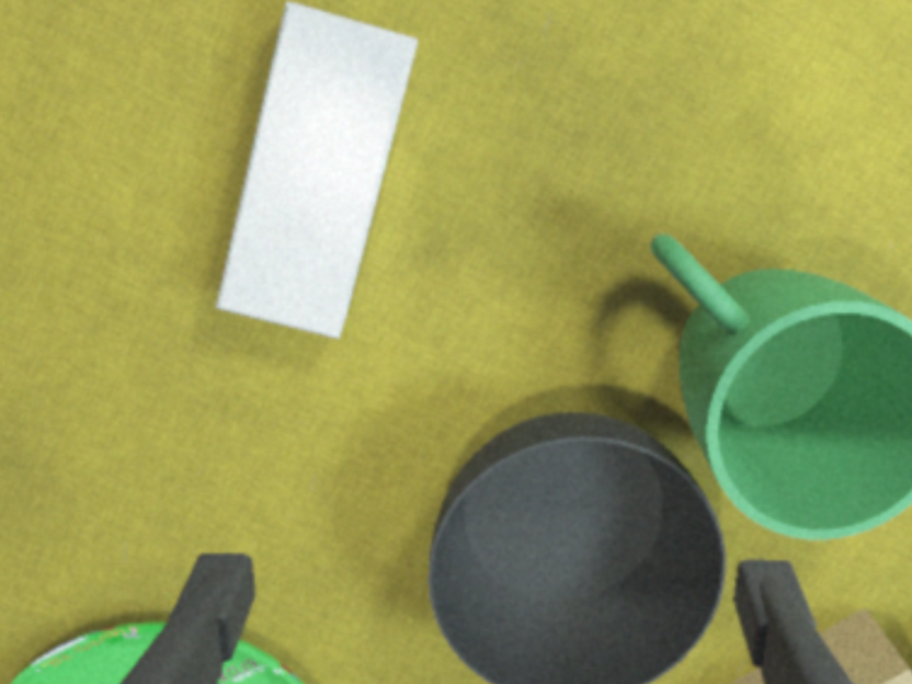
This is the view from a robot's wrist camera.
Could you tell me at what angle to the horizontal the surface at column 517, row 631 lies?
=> 70 degrees.
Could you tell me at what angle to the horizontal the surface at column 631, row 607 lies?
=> 65 degrees.
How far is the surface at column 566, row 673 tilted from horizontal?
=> 84 degrees.
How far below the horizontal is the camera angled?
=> 71 degrees.
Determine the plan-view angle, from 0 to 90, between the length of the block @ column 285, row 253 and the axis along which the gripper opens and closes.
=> 74 degrees.
